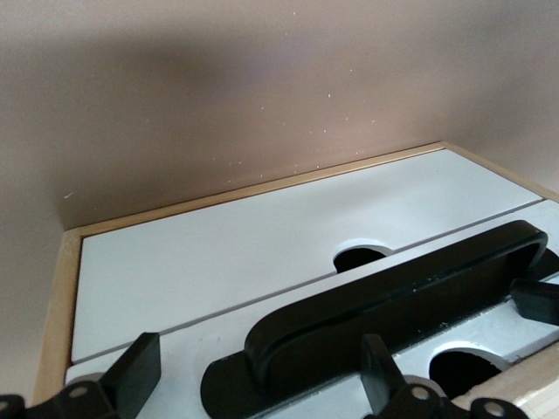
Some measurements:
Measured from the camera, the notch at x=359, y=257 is 21.6 centimeters away.
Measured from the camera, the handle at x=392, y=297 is 14.7 centimeters away.
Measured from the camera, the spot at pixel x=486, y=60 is 31.5 centimeters away.
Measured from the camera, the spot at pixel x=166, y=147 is 23.6 centimeters away.
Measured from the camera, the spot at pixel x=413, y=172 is 29.7 centimeters away.
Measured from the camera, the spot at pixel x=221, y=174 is 26.5 centimeters away.
